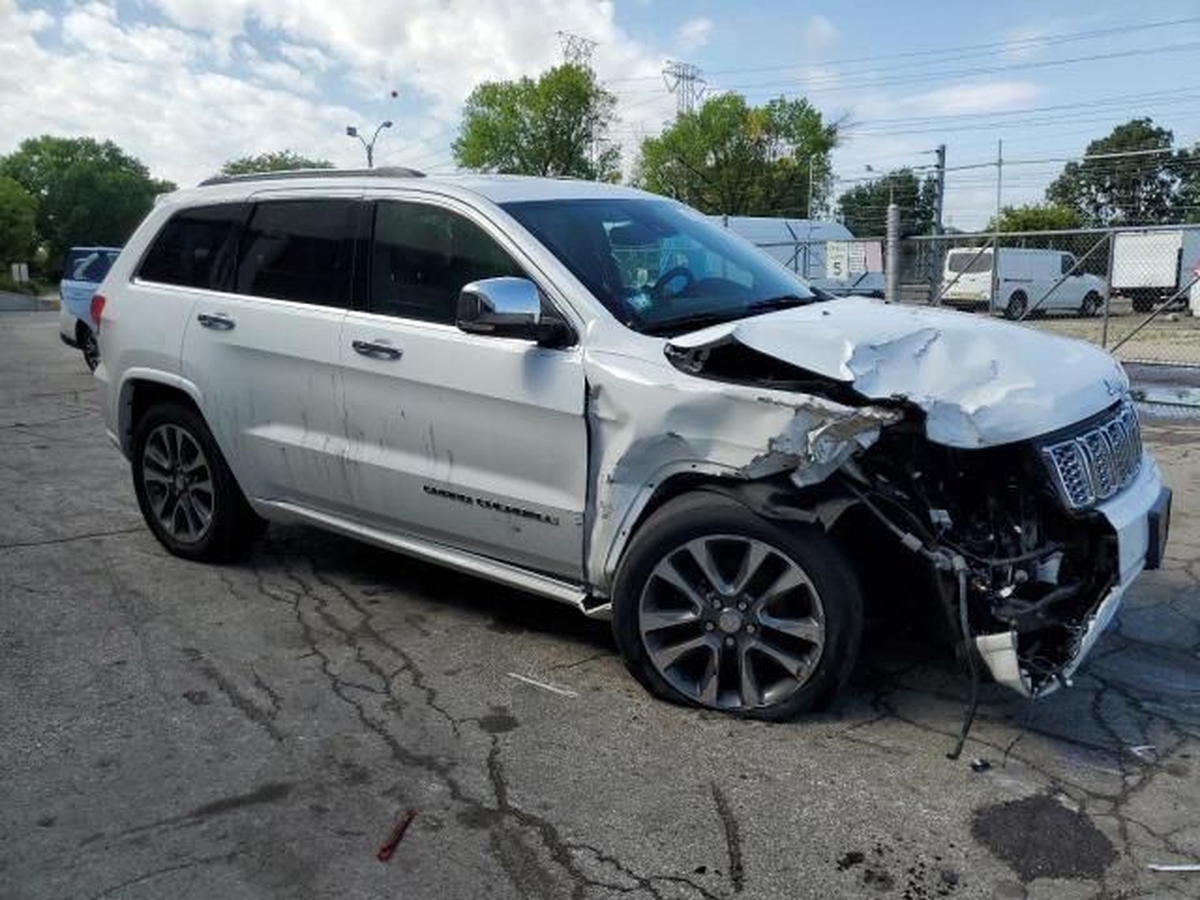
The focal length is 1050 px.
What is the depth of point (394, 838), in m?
2.89
